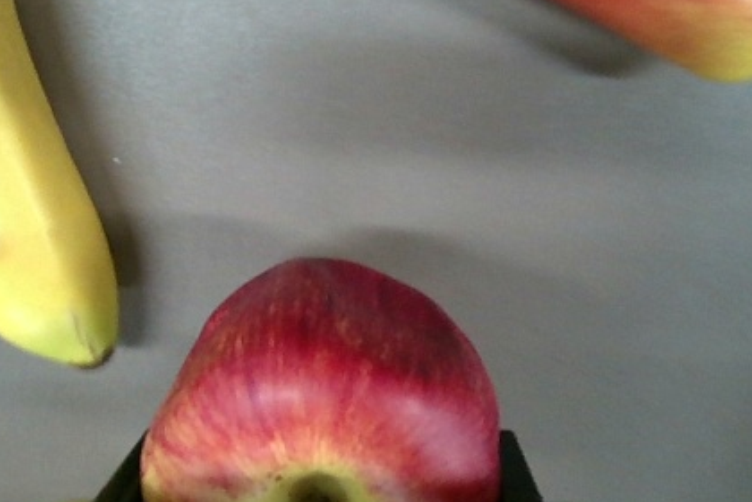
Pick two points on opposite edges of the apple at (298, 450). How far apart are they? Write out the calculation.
Real size ~ 6.3 cm
Opposite edges: (142, 450), (496, 450)
Size in the image = 496 - 142 = 354 px
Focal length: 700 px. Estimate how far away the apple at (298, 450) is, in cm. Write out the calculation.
Distance = focal length * real size / size in the image = 700 * 6.3 / 354 = 12.5 cm
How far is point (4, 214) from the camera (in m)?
0.158
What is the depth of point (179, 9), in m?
0.180
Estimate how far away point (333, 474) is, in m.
0.116
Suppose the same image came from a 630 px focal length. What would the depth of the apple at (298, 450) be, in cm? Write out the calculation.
Distance = focal length * real size / size in the image = 630 * 6.3 / 354 = 11.2 cm
